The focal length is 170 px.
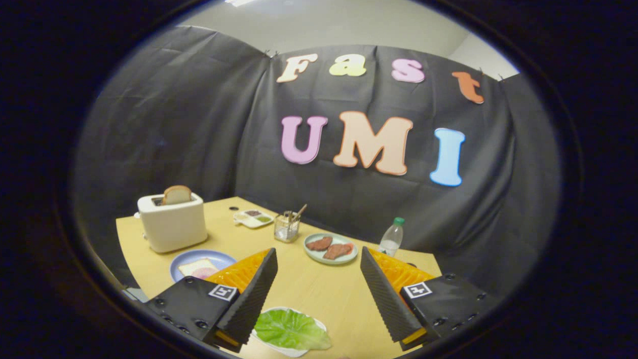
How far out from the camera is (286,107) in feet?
3.265

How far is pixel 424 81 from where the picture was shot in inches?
24.12

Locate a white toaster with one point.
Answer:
[172, 222]

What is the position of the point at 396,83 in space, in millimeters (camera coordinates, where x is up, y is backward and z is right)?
(607, -686, 411)

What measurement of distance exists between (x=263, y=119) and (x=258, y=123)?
5.2 centimetres

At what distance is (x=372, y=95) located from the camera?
744 mm

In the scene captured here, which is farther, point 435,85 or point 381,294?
point 435,85

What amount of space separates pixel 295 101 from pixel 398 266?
1108 mm

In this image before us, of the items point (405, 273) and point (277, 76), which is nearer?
point (405, 273)

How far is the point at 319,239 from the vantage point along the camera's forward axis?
0.634 meters

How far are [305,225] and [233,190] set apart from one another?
68.7cm

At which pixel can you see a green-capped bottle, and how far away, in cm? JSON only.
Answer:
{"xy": [391, 237], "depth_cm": 41.8}

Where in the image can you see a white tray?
(283, 351)

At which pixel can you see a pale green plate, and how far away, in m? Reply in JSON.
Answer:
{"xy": [310, 253], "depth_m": 0.506}

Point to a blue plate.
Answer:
(184, 262)

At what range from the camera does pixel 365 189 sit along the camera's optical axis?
773mm

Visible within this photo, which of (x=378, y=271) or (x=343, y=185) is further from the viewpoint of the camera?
(x=343, y=185)

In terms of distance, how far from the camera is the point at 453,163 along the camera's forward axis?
57.7 centimetres

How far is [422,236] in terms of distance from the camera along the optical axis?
0.629m

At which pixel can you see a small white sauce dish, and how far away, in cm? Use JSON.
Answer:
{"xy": [252, 218], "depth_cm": 72.2}

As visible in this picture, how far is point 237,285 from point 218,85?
1.338 metres

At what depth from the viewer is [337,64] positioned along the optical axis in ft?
2.720

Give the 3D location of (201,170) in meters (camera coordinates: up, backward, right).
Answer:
(0.080, -0.891, -0.765)
